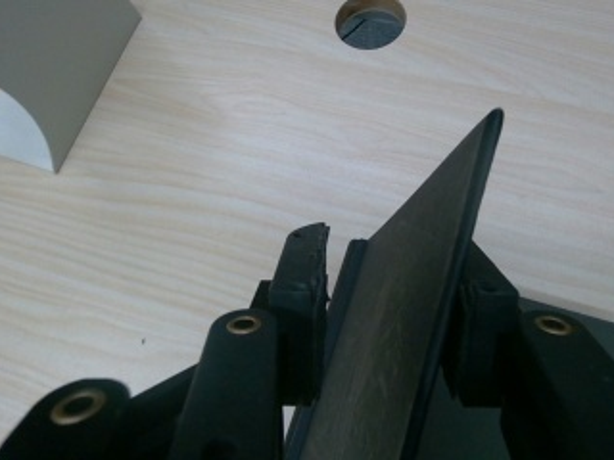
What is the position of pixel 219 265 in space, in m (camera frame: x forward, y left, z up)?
(0.259, 0.052, -0.022)

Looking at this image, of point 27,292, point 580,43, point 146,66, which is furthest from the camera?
point 146,66

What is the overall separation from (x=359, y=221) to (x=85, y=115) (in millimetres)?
212

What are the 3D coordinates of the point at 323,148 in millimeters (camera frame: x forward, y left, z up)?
(266, -11, 52)

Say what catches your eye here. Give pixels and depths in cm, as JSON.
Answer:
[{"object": "pale bookend", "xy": [39, 66], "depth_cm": 26.6}]

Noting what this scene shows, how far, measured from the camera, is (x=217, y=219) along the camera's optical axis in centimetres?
26.8

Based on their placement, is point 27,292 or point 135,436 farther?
point 27,292

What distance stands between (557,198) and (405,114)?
103 mm

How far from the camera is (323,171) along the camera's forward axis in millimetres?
261

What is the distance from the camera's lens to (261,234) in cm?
25.9

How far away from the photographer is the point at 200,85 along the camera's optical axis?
29.8 cm

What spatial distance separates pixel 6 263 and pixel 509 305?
12.62 inches

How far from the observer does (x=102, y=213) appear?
11.25 inches

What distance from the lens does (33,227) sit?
0.965ft

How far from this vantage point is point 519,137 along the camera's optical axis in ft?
0.79

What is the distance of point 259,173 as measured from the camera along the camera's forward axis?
0.27 m

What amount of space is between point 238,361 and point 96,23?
309 mm

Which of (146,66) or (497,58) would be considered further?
(146,66)
